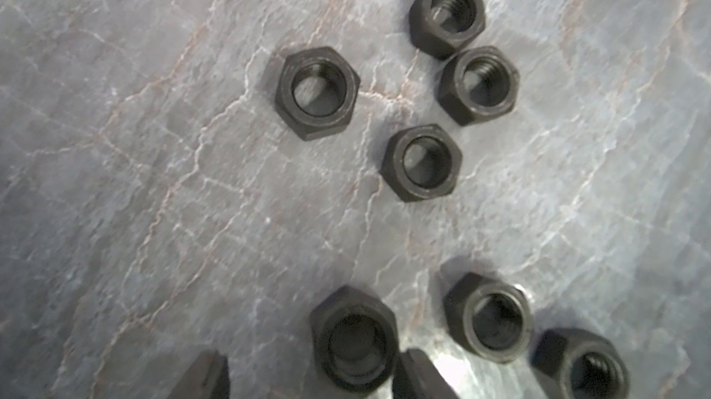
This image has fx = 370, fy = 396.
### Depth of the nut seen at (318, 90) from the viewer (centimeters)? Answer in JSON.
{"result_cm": 12.1}

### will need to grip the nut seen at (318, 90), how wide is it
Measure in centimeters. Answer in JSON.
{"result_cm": 2.3}

